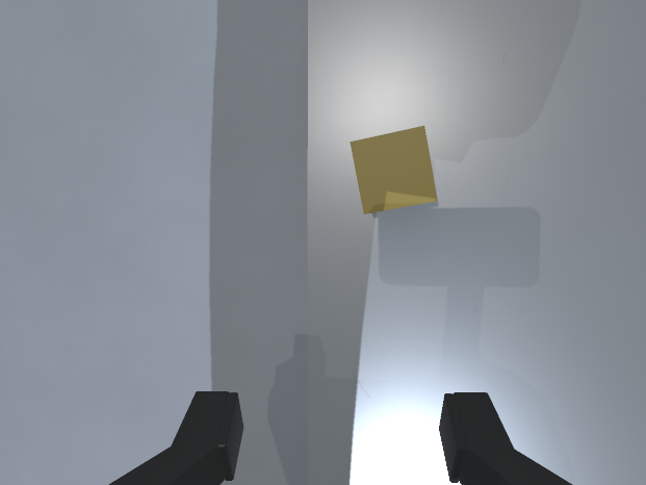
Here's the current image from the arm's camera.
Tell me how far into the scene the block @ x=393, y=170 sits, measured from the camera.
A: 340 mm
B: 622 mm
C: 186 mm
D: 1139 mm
C

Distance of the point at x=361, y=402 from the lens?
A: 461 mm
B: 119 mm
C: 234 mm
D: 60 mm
C

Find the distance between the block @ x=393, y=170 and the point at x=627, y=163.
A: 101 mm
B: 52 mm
A

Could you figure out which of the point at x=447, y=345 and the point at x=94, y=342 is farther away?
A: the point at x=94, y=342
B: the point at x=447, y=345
A

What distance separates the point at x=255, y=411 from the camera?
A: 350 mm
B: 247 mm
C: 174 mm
B

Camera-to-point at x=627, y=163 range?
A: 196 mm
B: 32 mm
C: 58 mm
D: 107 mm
A

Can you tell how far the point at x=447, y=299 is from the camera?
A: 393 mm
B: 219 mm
B

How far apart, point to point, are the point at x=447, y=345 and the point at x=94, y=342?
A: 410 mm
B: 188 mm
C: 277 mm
B

